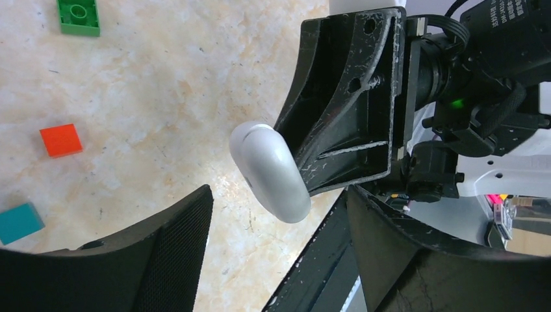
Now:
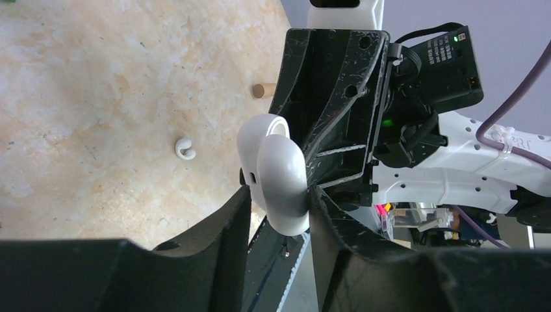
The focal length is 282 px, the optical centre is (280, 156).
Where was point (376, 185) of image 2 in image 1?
[462, 174]
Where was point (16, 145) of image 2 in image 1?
[108, 149]
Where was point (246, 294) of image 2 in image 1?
[311, 280]
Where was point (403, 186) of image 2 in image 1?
[499, 175]
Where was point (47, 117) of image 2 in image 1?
[127, 125]
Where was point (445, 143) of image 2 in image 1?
[548, 125]
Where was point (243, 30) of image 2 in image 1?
[305, 14]
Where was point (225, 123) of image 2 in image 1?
hidden
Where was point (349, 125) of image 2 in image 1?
[369, 119]
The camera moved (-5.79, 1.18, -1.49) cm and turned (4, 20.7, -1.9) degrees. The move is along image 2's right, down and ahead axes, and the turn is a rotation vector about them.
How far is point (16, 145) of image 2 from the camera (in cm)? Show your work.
Match in image 1: (108, 149)
Lens distortion: small
With the camera's turn undone = (108, 149) rotated by (-4, -20.7, 1.9) degrees = (-82, 160)
Parallax in x = -82 - 16 = -98 px
Pixels from centre = -82 - 280 = -362 px
Depth = (focal length · move right - pixels from centre · move ahead) / parallax = (282 · (-5.79) - (-362) · (-1.49)) / (-98) = (-1632.78 - 539.38) / (-98) = -2172.16 / (-98) = 22.2 cm
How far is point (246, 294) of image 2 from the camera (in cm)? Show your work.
Match in image 1: (311, 280)
Lens distortion: small
With the camera's turn undone = (311, 280) rotated by (-4, -20.7, 1.9) degrees = (202, 308)
Parallax in x = 202 - 246 = -44 px
Pixels from centre = 202 - 280 = -78 px
Depth = (focal length · move right - pixels from centre · move ahead) / parallax = (282 · (-5.79) - (-78) · (-1.49)) / (-44) = (-1632.78 - 116.22) / (-44) = -1749 / (-44) = 39.8 cm
